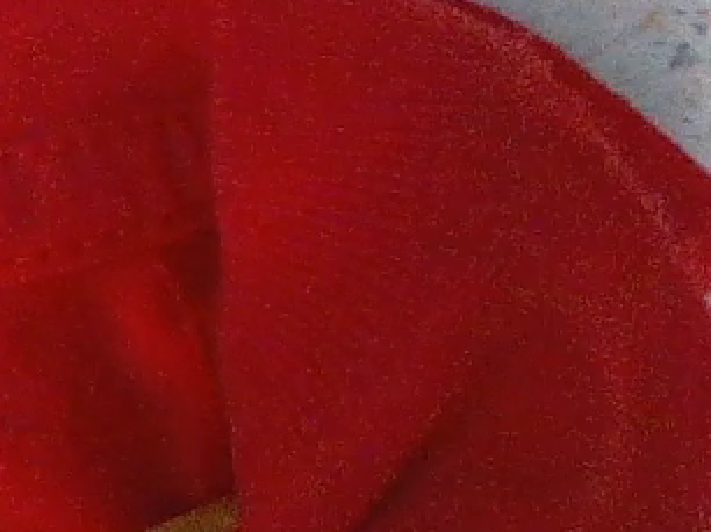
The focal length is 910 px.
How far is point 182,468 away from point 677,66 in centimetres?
6.2

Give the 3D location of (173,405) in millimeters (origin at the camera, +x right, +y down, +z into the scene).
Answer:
(-19, 14, 94)

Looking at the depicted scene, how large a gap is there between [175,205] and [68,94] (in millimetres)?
16

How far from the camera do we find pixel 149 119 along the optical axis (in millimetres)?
88

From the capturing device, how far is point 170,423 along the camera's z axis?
9.5 cm

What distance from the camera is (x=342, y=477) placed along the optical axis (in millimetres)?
70

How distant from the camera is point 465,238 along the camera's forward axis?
7.3cm

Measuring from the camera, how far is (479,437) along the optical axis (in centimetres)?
7.2

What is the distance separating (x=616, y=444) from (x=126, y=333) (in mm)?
49

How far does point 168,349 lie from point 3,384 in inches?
0.73

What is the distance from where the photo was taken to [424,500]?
71 millimetres

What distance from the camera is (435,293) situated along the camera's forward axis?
0.238 ft

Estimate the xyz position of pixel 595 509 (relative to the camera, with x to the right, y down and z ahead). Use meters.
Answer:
(0.018, 0.019, 0.072)

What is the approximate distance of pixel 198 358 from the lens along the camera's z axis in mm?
93

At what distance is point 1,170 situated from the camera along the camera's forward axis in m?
0.09

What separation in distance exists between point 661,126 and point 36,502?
0.07 m

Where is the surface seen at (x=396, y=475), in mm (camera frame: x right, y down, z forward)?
(3, 16, 71)
